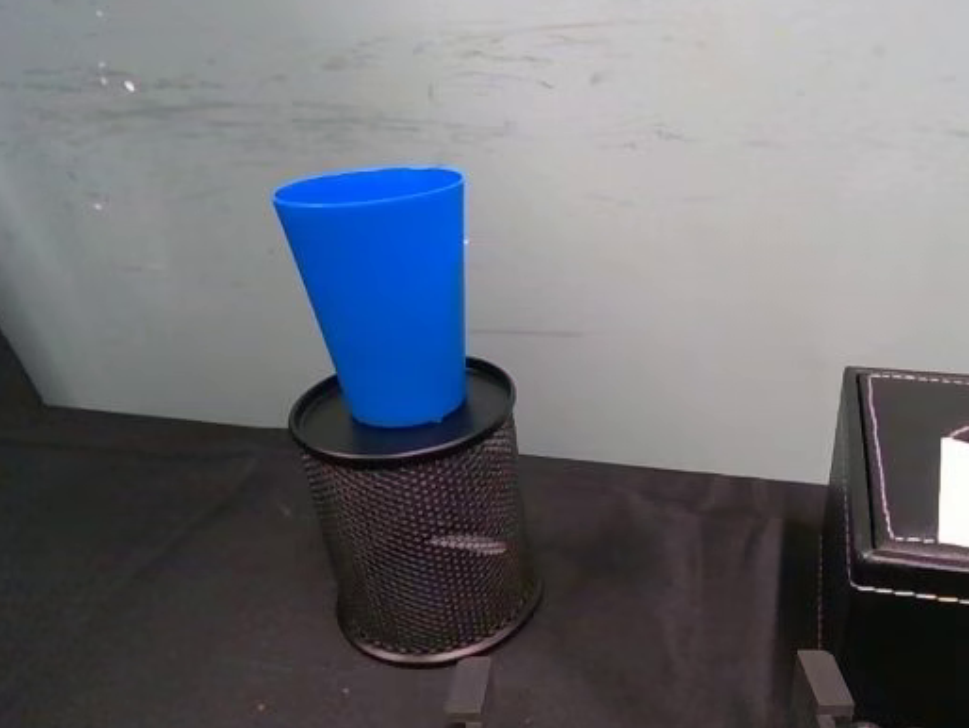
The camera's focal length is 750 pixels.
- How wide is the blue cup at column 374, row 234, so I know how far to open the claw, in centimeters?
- roughly 5.0 centimeters
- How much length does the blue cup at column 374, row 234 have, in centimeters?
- 9.3 centimeters or so.
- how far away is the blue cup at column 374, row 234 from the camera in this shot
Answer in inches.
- Somewhere near 8.9 inches.
